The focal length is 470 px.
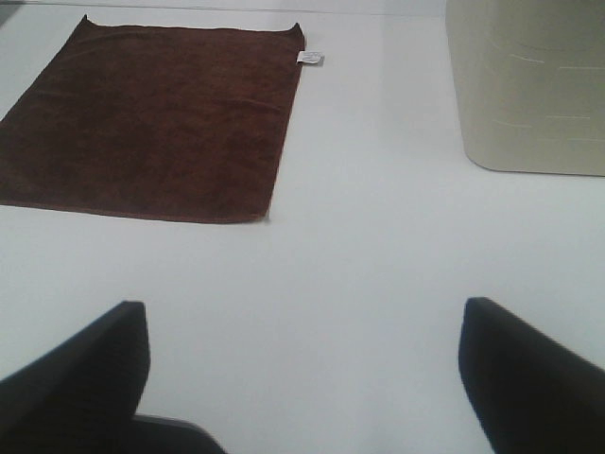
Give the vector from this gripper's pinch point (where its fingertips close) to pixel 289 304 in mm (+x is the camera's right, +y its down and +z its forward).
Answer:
(-11, 45, 268)

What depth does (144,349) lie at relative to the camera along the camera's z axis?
117 millimetres

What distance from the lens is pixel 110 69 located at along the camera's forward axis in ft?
1.933

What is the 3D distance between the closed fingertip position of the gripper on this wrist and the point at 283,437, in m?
0.241

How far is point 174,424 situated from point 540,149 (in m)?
0.386

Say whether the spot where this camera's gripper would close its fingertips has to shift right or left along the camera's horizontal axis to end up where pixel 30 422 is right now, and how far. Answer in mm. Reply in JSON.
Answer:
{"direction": "left", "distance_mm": 40}

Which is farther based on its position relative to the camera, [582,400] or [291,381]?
[291,381]

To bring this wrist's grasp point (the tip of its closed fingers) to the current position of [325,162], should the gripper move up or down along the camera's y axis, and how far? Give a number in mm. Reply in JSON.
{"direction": "up", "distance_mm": 81}

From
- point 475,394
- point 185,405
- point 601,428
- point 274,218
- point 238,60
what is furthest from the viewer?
point 238,60

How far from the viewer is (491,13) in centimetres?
37.5

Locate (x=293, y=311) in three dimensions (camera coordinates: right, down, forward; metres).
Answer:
(-0.007, 0.082, 0.384)

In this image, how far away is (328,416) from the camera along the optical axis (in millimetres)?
334

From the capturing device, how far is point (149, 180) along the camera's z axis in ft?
1.559

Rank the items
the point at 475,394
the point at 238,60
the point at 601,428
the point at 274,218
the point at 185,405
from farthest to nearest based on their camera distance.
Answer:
1. the point at 238,60
2. the point at 274,218
3. the point at 185,405
4. the point at 475,394
5. the point at 601,428

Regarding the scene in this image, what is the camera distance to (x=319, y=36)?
0.630m

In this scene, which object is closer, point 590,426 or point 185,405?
point 590,426

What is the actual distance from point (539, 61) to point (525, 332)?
0.332m

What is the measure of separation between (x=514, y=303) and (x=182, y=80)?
17.08 inches

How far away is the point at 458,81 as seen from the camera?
0.529 metres

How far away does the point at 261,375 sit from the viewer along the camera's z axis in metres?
0.353

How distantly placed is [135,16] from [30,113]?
0.219 m

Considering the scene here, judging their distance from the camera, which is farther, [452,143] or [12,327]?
[452,143]

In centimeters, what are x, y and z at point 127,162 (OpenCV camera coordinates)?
(-18.1, -5.0, 49.1)

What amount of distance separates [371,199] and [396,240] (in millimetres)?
52

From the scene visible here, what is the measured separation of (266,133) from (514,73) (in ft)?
0.818

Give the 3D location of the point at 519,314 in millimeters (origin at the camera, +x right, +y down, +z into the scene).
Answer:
(170, 81, 375)

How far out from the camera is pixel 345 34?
0.632 metres
